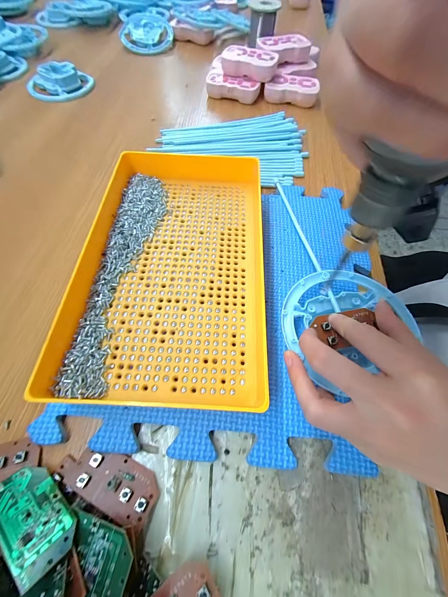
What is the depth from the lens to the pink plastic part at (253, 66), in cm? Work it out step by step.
Edge pixels: (220, 57), (276, 69)
True size across the line of sight ≈ 9.4 cm
Apparent size = √((276 − 220)² + (69 − 57)²) = 57 px
Focal length ≈ 230 px
Depth = focal length × true size / apparent size = 230 × 9.4 / 57 = 37.9 cm
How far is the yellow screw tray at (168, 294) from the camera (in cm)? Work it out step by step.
Edge pixels: (147, 152), (147, 405)
True size across the line of sight ≈ 23.0 cm
Apparent size = 405 − 152 = 253 px
Depth = focal length × true size / apparent size = 230 × 23.0 / 253 = 20.9 cm
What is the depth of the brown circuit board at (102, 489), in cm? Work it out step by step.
Edge pixels: (67, 455), (152, 510)
True size across the line of sight ≈ 6.7 cm
Apparent size = √((152 − 67)² + (510 − 455)²) = 101 px
Depth = focal length × true size / apparent size = 230 × 6.7 / 101 = 15.3 cm
